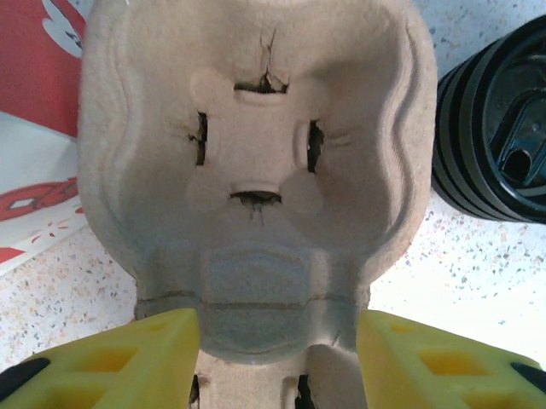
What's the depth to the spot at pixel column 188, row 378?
Its depth is about 85 mm.
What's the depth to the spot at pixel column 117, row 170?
Its depth is about 98 mm.
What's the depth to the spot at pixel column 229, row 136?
Its depth is about 134 mm.
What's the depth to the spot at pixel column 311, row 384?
Its depth is about 137 mm.
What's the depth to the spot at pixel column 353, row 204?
Its depth is about 116 mm.
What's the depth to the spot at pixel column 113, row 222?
Its depth is about 96 mm.
